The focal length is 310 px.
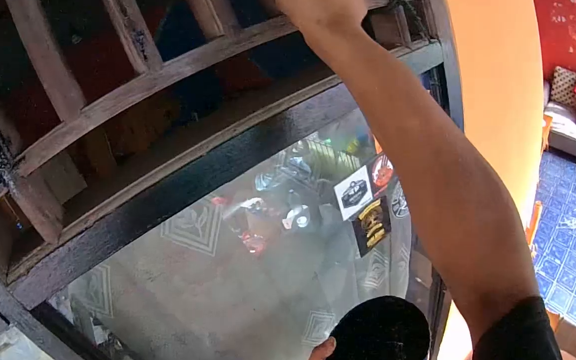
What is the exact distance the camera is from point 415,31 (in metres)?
0.363

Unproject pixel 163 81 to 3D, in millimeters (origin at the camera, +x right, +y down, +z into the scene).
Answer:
(-99, -82, 226)

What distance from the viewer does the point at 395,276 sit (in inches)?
26.73

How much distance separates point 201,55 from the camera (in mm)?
235

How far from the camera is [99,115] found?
207 millimetres

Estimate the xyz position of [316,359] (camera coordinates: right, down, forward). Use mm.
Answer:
(43, 235, 358)

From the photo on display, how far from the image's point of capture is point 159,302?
14.89 inches

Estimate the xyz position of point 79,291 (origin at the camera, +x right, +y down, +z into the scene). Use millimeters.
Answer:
(-254, 135, 296)

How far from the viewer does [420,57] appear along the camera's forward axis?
37.9cm

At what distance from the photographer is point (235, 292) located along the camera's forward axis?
17.46 inches

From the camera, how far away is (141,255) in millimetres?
351

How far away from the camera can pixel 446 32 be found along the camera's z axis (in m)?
0.393
